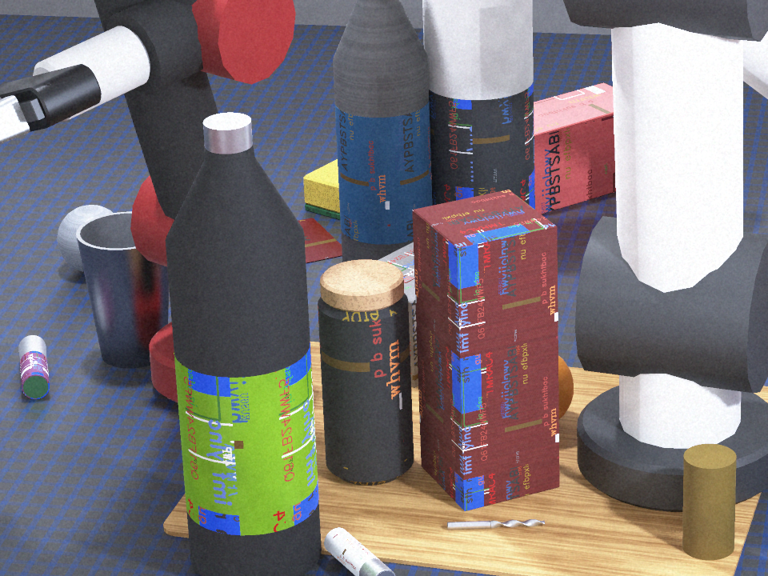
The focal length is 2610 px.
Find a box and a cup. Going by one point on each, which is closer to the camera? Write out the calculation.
Box: pixel (487, 348), depth ≈ 174.6 cm
Cup: pixel (122, 290), depth ≈ 197.9 cm
Depths: 174.6 < 197.9
Closer to the camera: box
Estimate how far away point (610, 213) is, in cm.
225.3
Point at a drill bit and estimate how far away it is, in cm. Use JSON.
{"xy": [491, 524], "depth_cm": 176.7}
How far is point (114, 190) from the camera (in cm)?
234.2
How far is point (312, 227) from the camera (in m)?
2.25
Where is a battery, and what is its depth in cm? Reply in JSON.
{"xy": [34, 367], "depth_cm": 197.5}
